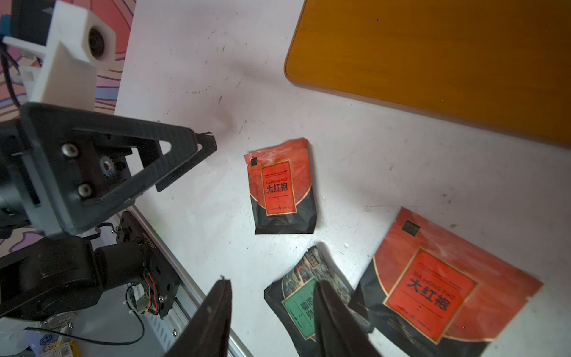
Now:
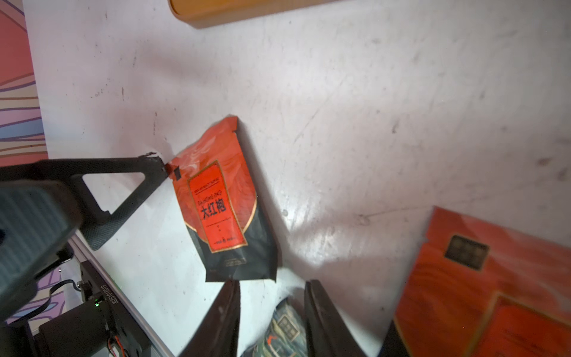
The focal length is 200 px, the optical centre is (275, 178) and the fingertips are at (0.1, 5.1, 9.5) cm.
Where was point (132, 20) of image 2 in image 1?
[245, 60]
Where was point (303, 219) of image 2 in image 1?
[334, 203]
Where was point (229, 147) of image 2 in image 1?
[300, 155]
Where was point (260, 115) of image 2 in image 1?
[322, 143]
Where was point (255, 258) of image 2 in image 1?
[299, 221]
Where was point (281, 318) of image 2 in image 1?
[310, 255]
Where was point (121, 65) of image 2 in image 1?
[225, 82]
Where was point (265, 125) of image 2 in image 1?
[324, 149]
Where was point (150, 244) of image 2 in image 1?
[208, 205]
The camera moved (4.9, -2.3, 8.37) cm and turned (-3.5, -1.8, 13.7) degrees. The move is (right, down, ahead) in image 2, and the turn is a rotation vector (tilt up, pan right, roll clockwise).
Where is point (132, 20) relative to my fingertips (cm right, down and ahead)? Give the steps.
Same point in image 1: (245, 60)
Lens distortion: small
With the camera's turn undone = (245, 60) rotated by (3.5, 1.8, -13.7) degrees = (221, 54)
Parallax in x = 221 - 132 = 89 px
Pixels from centre = 221 - 275 = -54 px
Depth = (focal length * move right - pixels from centre * move ahead) / parallax = (200 * 4.9 - (-54) * 8.37) / 89 = (980 - (-451.98)) / 89 = 1431.98 / 89 = 16.1 cm
Right of the camera ~ -11.6 cm
Down from the camera ~ -11.9 cm
From the fingertips = (right, down, depth) - fingertips = (-11.6, -11.9, 16.1) - (0.1, 5.1, 9.5) = (-11.7, -17.0, 6.6) cm
Between the fingers? no
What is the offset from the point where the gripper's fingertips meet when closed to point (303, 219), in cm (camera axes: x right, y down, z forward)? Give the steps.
Same point in image 1: (334, 203)
Lens distortion: small
With the camera's turn undone = (334, 203) rotated by (3.5, 1.8, -13.7) degrees = (343, 175)
Parallax in y = 175 - 219 = -44 px
Pixels from centre = 175 - 178 = -3 px
Depth = (focal length * move down - pixels from centre * move ahead) / parallax = (200 * (-2.3) - (-3) * 8.37) / (-44) = (-460 - (-25.11)) / (-44) = -434.89 / (-44) = 9.9 cm
Right of the camera = (x - centre x) * depth / focal length = (303 - 275) * 9.9 / 200 = 1.4 cm
Down from the camera = (y - centre y) * depth / focal length = (219 - 178) * 9.9 / 200 = 2.0 cm
From the fingertips = (right, down, depth) - fingertips = (1.4, 2.0, 9.9) - (0.1, 5.1, 9.5) = (1.3, -3.1, 0.4) cm
Between the fingers? no
